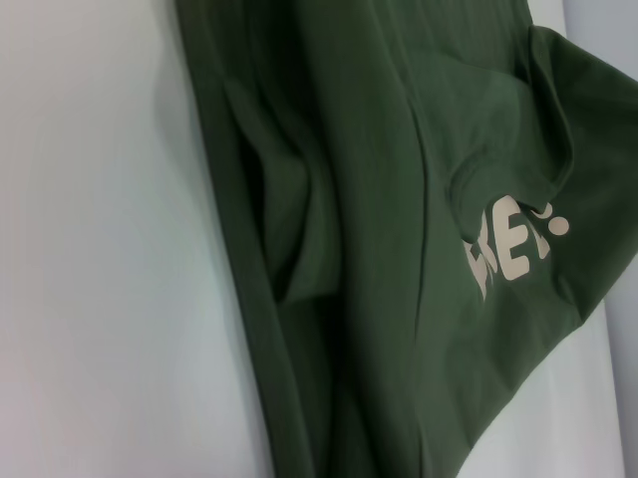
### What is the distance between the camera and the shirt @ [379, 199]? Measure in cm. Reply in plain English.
From where the picture was taken, the shirt @ [379, 199] is about 17.2 centimetres away.

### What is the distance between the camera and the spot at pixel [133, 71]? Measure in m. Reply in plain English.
Along the camera's viewing axis, the spot at pixel [133, 71] is 0.146 metres out.

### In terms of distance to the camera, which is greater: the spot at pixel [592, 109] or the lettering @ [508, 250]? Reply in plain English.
Of the spot at pixel [592, 109] and the lettering @ [508, 250], the one sitting further away is the spot at pixel [592, 109].

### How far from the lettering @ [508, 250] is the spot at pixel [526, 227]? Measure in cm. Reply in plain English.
From the spot at pixel [526, 227] to the lettering @ [508, 250] it is 4.4 centimetres.

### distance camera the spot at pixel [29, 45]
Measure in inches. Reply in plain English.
The distance from the camera to the spot at pixel [29, 45] is 4.9 inches.

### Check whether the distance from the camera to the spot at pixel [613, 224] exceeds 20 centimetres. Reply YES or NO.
YES.

